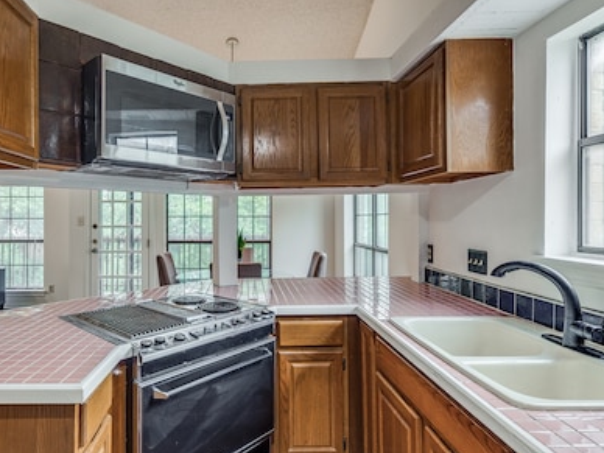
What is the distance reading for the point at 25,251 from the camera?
17.9ft

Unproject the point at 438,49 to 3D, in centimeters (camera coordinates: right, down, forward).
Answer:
(60, -81, 202)

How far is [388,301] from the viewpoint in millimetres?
2348

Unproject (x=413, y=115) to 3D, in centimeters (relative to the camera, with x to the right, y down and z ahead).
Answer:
(55, -57, 227)

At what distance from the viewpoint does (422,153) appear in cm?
218

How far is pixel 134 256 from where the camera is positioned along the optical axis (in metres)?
5.52

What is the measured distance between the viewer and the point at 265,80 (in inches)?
92.7

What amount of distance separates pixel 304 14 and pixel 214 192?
6.43 feet

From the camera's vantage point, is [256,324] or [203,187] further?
[203,187]

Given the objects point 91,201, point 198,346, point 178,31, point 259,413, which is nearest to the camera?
point 198,346

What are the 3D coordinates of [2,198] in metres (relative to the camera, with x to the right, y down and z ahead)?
(-4.17, -0.39, 5.39)

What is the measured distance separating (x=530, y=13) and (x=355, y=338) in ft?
5.25

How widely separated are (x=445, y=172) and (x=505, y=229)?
40cm

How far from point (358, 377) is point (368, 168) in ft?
3.63

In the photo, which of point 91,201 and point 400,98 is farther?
point 91,201

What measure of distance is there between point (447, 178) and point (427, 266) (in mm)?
746

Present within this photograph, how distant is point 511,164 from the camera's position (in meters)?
2.06

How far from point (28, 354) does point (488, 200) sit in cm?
211

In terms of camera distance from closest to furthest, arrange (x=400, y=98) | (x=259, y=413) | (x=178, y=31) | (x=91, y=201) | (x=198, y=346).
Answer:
1. (x=198, y=346)
2. (x=259, y=413)
3. (x=400, y=98)
4. (x=178, y=31)
5. (x=91, y=201)

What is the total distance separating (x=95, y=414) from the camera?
1270 millimetres

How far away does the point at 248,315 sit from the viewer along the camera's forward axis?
201 cm

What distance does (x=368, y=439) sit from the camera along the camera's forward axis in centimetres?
214

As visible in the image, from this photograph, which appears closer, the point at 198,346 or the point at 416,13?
the point at 198,346
